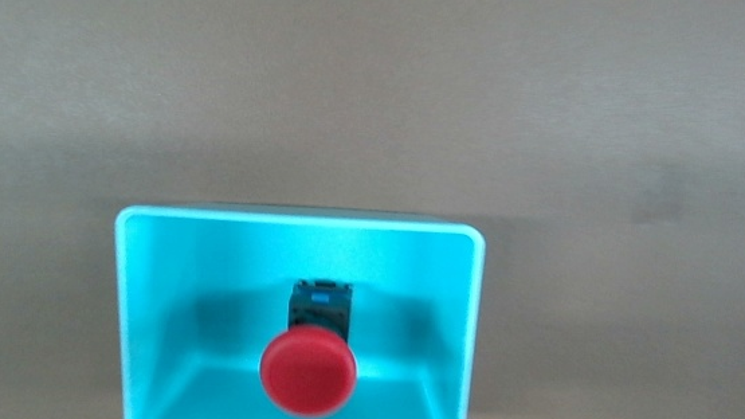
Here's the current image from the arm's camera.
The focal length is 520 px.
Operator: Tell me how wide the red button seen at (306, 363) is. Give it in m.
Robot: 0.038 metres
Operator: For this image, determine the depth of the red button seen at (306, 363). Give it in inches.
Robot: 8.0 inches
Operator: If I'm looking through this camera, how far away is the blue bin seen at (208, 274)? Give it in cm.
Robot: 28.5 centimetres
